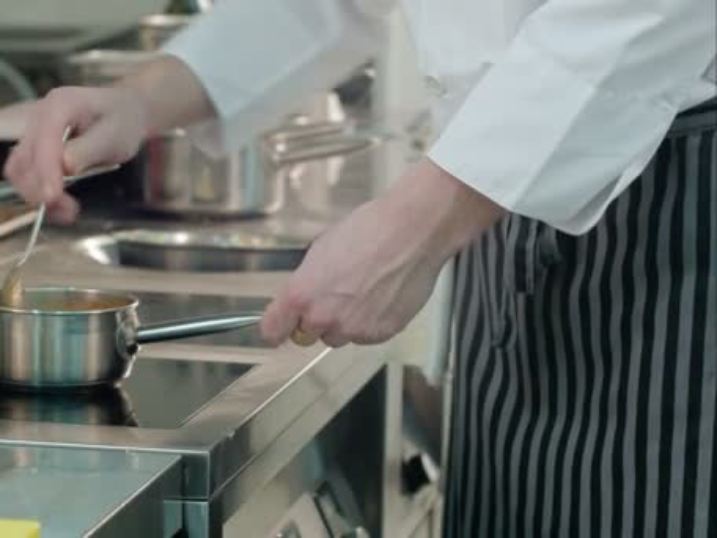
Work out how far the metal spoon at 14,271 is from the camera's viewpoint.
8.2 ft.
